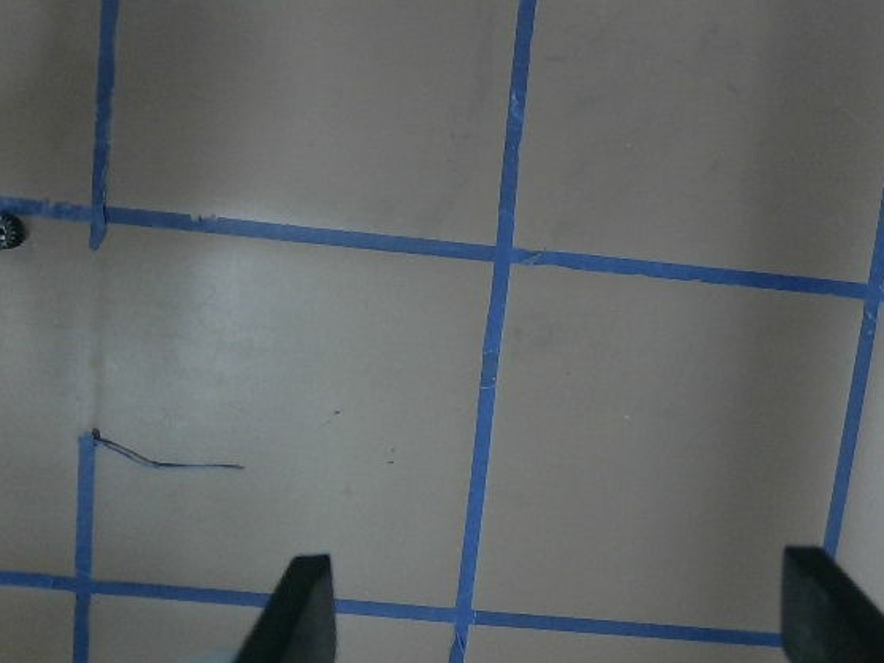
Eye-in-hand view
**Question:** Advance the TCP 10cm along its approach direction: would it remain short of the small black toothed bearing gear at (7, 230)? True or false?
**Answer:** True

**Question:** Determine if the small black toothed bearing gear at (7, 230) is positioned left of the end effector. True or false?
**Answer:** True

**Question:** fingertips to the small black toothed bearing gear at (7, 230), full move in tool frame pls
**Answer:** 30.6cm to the left, 6.9cm up, 28.7cm forward

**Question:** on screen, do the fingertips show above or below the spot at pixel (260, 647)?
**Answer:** Above

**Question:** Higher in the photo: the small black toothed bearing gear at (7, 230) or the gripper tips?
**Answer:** The small black toothed bearing gear at (7, 230)

